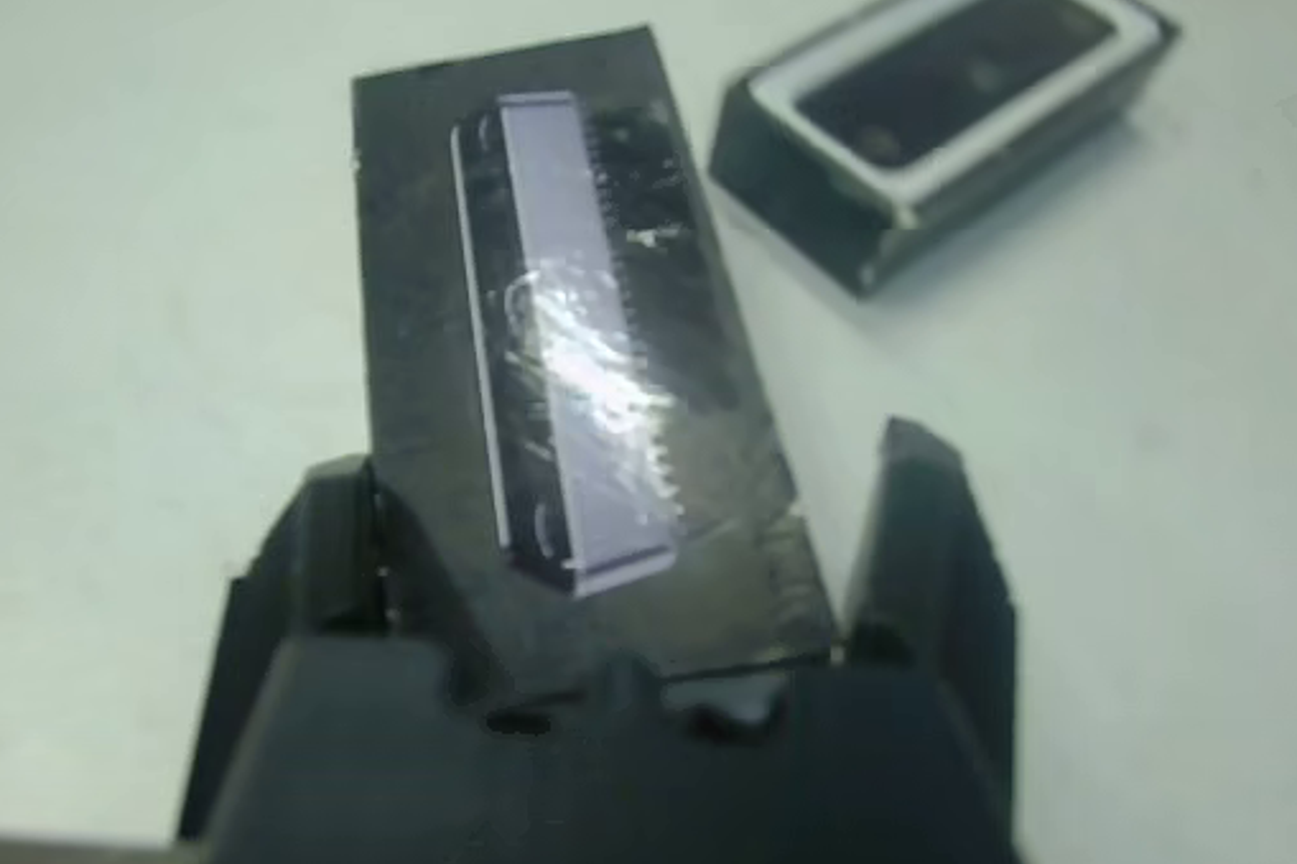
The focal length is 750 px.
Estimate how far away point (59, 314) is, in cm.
13.7
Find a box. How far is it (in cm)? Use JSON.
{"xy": [582, 470], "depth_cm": 9.6}
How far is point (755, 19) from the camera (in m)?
0.186
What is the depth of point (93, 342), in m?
0.135
